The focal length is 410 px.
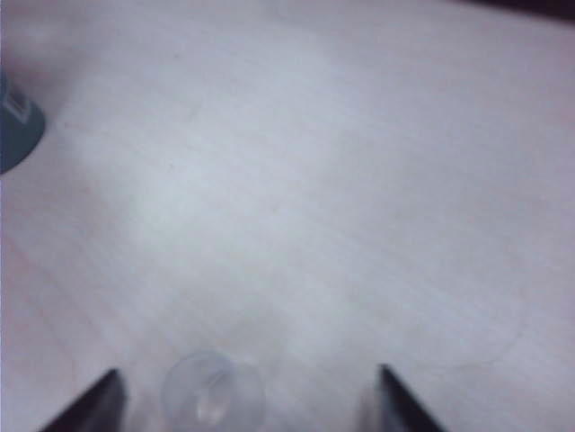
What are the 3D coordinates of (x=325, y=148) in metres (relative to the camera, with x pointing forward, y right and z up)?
(0.163, 0.013, 0.026)

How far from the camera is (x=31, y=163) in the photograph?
0.621 feet

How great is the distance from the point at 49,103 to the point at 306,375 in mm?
186

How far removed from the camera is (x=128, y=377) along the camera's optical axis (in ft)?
0.433

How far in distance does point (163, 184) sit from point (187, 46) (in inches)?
3.35

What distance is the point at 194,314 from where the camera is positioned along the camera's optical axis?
138 mm

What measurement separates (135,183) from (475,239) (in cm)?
13.3

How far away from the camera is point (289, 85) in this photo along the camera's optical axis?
0.603ft

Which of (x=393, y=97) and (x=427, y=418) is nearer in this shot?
(x=427, y=418)

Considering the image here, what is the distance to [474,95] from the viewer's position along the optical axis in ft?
0.529

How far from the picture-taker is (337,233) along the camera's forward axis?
143mm

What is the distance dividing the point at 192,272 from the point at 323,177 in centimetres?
6.0

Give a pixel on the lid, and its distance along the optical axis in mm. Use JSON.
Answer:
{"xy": [213, 400], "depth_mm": 124}

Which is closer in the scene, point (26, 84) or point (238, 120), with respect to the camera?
point (238, 120)

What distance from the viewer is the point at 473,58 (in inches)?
6.72

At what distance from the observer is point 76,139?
0.629 feet

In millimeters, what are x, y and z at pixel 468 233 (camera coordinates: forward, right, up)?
(134, 58, -6)

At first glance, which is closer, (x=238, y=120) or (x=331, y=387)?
(x=331, y=387)
